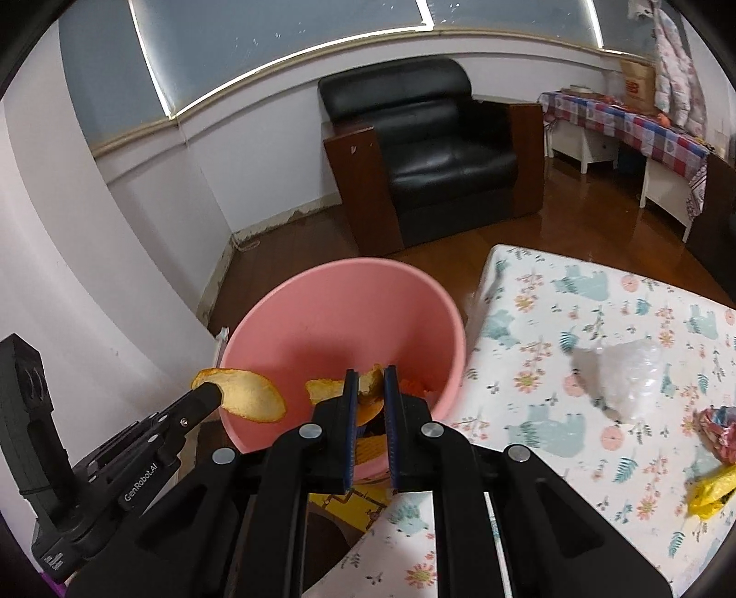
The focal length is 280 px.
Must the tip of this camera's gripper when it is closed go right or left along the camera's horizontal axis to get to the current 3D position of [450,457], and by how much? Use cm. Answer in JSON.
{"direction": "right", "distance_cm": 2.0}

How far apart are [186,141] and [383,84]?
118.4cm

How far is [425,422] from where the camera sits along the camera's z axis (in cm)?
8.2

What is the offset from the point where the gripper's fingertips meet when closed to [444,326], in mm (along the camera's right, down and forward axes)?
(62, -17, 105)

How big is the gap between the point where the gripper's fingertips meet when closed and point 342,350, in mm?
256

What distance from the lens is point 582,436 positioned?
15.1 cm

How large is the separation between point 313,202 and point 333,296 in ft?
5.177

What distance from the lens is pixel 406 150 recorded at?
112.2 centimetres

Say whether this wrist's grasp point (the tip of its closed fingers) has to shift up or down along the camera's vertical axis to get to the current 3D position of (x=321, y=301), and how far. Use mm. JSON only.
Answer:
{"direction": "up", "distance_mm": 40}

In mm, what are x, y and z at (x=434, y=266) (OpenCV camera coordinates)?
(251, -146, 1078)

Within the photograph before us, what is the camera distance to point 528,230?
1088 millimetres

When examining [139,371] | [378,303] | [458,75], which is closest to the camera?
[378,303]

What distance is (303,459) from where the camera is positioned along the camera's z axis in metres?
0.067

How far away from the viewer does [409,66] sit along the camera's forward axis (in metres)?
1.102

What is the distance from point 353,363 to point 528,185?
112.4 cm

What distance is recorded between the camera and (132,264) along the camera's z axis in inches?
23.22

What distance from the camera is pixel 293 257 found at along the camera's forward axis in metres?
1.425

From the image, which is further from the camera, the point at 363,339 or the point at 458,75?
the point at 458,75

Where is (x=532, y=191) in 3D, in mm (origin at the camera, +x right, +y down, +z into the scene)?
(728, -501, 1044)

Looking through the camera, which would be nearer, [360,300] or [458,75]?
[360,300]

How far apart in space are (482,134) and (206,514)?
1.439 m

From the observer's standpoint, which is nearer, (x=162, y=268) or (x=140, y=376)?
(x=140, y=376)

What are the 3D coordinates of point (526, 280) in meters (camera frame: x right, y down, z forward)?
(0.163, -0.024, 0.264)

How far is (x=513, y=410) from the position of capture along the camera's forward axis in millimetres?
186

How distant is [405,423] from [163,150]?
5.415 ft

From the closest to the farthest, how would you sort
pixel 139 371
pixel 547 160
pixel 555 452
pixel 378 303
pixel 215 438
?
pixel 555 452, pixel 378 303, pixel 139 371, pixel 215 438, pixel 547 160

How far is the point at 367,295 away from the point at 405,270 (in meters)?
0.067
